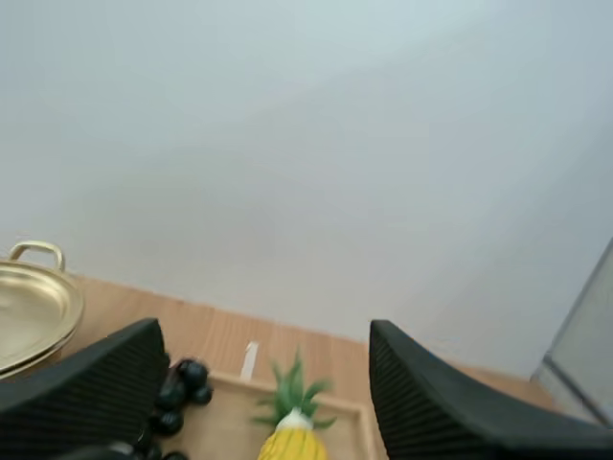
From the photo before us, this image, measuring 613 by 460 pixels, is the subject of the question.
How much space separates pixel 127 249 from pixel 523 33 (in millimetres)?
551

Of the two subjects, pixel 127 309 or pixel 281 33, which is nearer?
pixel 281 33

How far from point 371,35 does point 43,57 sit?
36.9 centimetres

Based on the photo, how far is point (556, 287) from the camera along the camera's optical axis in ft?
1.699

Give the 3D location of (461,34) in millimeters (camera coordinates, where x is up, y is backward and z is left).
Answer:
(222, -409, -169)

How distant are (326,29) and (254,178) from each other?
0.189 metres

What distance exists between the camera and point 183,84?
16.80 inches

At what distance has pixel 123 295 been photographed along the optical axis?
19.57 inches

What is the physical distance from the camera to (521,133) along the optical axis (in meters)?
0.448

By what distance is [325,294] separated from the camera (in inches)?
20.44

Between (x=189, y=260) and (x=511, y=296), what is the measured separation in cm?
45.3

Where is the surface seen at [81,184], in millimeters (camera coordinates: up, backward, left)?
(63, -470, 290)

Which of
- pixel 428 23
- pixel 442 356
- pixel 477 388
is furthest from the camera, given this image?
pixel 442 356

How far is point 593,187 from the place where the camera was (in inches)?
18.57

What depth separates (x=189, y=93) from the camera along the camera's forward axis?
0.430m

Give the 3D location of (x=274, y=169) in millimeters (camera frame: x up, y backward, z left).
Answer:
(80, -461, 43)

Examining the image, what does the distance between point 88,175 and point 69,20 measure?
173mm

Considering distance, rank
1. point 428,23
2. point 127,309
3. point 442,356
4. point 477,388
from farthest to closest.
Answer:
point 442,356 > point 127,309 > point 428,23 > point 477,388

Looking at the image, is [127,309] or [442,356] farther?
[442,356]

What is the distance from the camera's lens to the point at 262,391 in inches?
14.79

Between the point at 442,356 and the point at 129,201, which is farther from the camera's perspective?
the point at 442,356

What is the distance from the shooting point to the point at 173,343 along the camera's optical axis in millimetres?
436

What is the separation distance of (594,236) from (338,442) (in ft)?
1.411
